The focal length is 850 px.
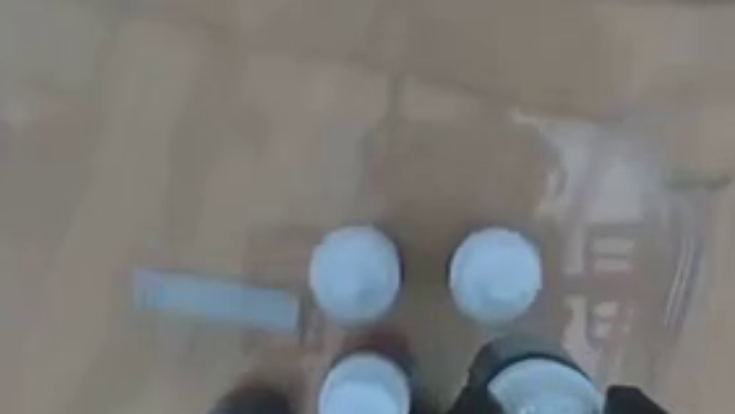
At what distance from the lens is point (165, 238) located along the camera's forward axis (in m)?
0.200

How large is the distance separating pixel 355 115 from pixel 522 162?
39 millimetres

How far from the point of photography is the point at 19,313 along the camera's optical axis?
20.3 centimetres

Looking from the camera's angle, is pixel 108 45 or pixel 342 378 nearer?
pixel 342 378

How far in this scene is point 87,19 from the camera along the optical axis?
200 millimetres

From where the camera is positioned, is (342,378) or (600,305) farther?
(600,305)

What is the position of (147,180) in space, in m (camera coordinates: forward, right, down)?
(0.200, -0.049, -0.005)

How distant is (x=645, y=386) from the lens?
0.626 ft

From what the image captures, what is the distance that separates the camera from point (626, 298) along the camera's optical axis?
0.191 m

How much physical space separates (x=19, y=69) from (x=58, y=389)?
7.3cm

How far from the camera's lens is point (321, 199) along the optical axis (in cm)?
19.6

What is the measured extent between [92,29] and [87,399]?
0.276 feet

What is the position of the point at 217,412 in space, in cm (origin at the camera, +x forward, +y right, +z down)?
(20.0, -3.5, 4.8)

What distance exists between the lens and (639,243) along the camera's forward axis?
0.624 feet

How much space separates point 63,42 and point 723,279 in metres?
0.158

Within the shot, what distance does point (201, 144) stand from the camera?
0.198 m

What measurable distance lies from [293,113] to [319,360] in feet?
0.186

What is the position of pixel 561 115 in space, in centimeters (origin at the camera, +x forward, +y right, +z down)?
(19.1, 4.4, -2.0)

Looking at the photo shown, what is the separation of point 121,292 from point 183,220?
0.074ft

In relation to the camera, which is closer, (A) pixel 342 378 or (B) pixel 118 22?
(A) pixel 342 378

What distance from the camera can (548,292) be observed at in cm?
19.2
